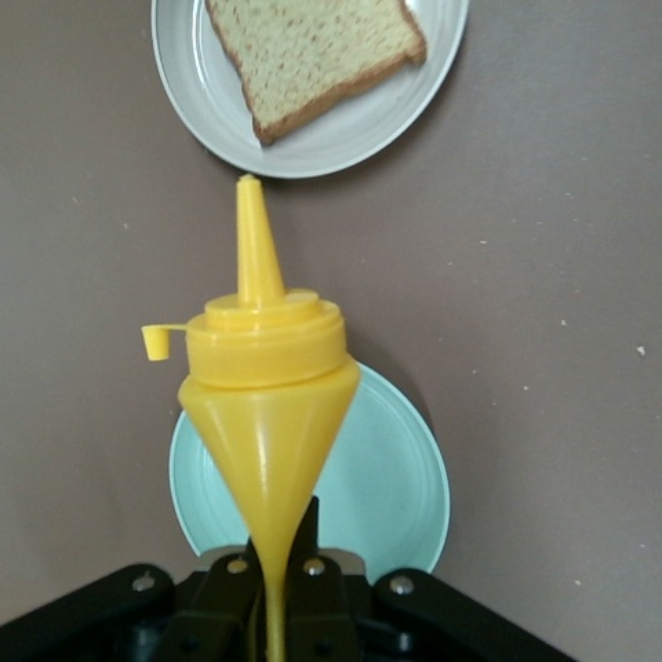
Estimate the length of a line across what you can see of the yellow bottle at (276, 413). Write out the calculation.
Actual size ~ 3.8 cm
Edge pixels: (204, 442), (359, 380)
Size in pixels = sqrt((359 - 204)**2 + (442 - 380)**2) = 167 px
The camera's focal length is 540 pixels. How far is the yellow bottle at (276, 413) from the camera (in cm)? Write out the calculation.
Distance from the camera = focal length * actual size / size in pixels = 540 * 3.8 / 167 = 12.3 cm
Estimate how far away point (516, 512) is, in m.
0.35
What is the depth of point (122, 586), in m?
0.11
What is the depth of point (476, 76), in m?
0.32
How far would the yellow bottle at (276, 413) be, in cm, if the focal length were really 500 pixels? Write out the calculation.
Distance from the camera = focal length * actual size / size in pixels = 500 * 3.8 / 167 = 11.4 cm
